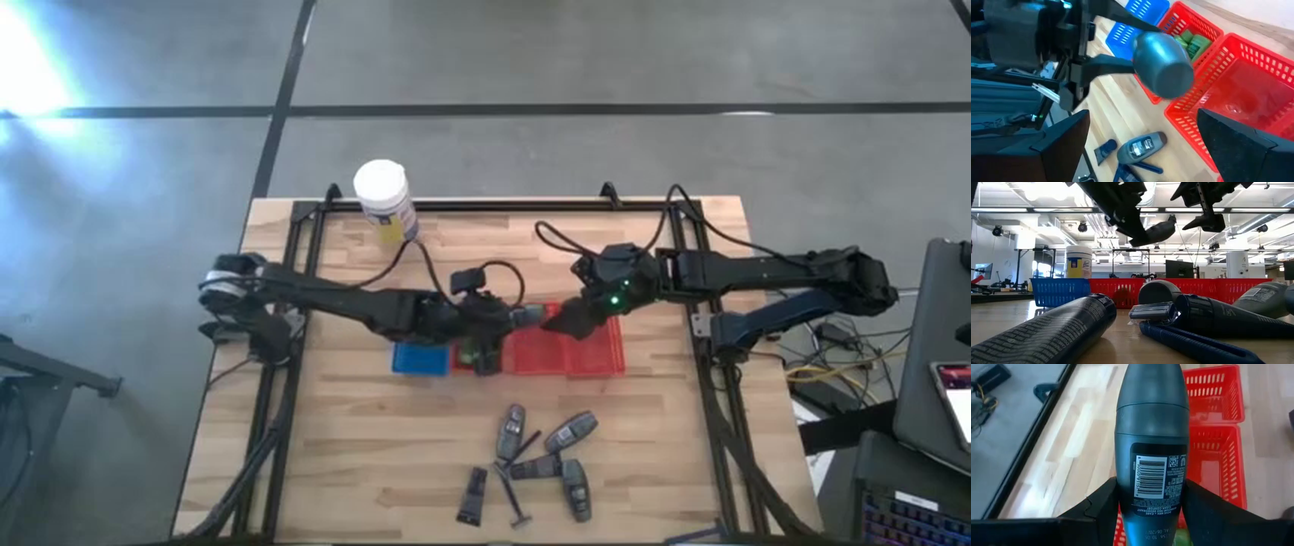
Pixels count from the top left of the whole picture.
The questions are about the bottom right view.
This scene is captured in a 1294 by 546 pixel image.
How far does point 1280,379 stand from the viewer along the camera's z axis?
28.4cm

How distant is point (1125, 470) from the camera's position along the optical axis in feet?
0.289

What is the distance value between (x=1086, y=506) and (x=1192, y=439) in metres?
0.217

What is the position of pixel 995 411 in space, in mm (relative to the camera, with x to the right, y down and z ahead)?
(-1943, -620, 2322)

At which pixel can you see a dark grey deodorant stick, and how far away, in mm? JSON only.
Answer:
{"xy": [1151, 440], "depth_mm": 81}

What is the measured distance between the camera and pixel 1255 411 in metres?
0.271

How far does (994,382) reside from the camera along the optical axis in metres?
2.584

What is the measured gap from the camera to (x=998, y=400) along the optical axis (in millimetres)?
2450

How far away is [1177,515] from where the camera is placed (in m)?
0.093

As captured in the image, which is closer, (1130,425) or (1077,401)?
(1130,425)

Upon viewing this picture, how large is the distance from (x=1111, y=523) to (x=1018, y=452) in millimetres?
388

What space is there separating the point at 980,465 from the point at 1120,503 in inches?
97.11

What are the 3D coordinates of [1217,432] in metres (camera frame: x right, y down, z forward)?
(0.119, -0.031, 0.228)

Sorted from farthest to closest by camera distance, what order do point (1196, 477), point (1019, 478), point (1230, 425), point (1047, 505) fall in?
point (1019, 478)
point (1047, 505)
point (1196, 477)
point (1230, 425)

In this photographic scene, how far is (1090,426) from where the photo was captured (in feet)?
1.212

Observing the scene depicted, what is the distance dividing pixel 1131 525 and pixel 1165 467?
0.039m

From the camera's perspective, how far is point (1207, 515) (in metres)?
0.069

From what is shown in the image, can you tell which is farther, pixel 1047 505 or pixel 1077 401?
pixel 1077 401
